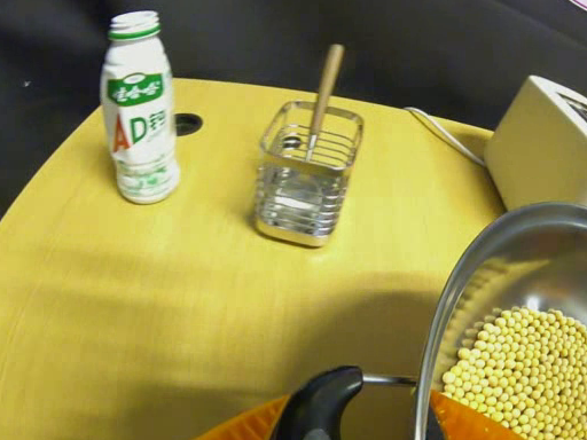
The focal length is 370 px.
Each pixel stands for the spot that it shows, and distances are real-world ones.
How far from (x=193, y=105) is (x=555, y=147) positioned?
18.92 inches

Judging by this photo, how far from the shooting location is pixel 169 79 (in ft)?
0.912

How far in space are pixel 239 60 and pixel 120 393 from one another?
1.914 feet

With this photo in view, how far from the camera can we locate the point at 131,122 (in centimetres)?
27.2

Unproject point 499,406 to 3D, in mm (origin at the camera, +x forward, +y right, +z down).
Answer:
(149, 105, 114)

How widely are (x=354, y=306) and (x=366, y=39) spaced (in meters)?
0.524

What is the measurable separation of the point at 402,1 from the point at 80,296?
649 mm

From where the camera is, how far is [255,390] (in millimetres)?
229

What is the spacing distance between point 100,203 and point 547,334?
401mm

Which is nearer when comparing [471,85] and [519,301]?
[519,301]

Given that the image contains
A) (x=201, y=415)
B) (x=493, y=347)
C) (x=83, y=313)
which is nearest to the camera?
(x=493, y=347)

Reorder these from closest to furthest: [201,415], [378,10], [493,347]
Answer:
[493,347], [201,415], [378,10]

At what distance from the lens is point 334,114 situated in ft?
1.106

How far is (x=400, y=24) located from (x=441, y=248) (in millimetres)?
462

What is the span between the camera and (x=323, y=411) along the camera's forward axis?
0.341 ft

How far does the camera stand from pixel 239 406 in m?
0.218

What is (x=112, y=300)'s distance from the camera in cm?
26.3

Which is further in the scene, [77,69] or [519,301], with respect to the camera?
[77,69]

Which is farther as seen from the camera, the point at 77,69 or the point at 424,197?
the point at 77,69

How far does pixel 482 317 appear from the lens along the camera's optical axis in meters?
0.186

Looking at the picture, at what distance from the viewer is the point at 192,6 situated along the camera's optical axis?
1.618 feet

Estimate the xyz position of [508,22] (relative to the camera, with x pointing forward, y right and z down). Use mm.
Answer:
(499, 375, -427)

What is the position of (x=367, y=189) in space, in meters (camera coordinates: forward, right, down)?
(0.410, 0.084, -0.040)
